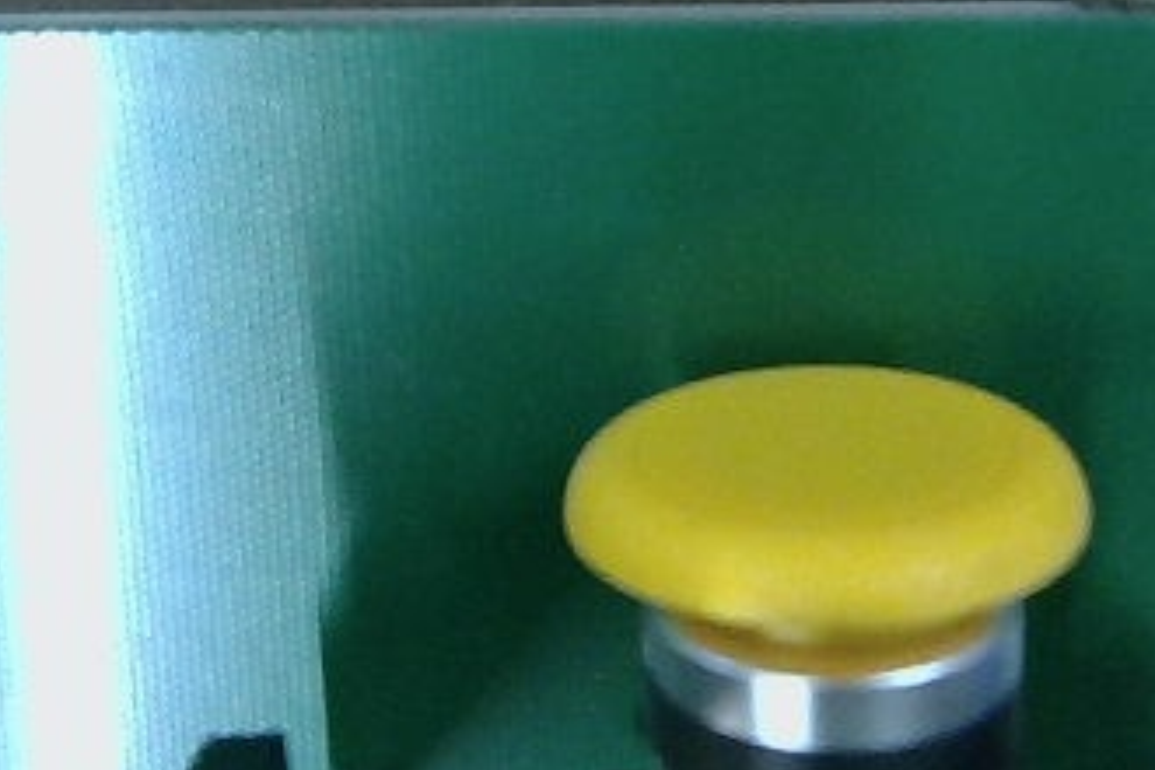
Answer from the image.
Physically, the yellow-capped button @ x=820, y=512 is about 40 mm in length.
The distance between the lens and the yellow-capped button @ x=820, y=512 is 120 mm.
